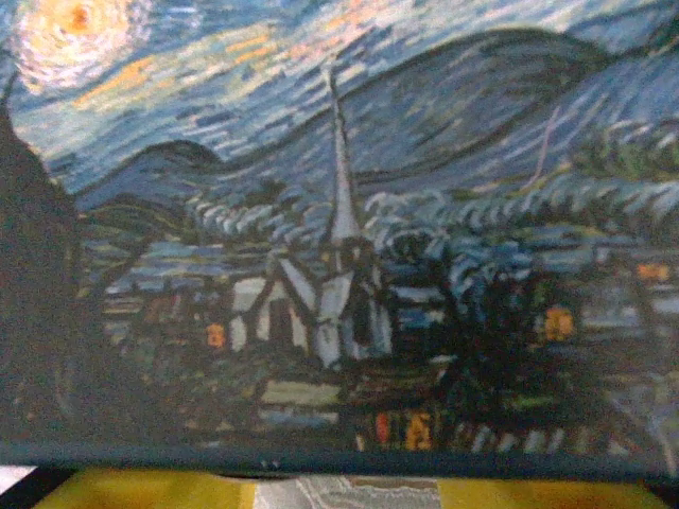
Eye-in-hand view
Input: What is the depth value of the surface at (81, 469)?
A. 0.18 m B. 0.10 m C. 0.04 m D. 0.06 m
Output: D.
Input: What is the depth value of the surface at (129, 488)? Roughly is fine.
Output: 0.06 m.
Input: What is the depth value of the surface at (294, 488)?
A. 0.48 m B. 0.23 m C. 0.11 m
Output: C.
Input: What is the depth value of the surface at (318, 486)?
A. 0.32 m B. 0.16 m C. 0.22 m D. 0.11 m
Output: D.
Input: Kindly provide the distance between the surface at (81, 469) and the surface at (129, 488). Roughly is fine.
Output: 0.01 m.
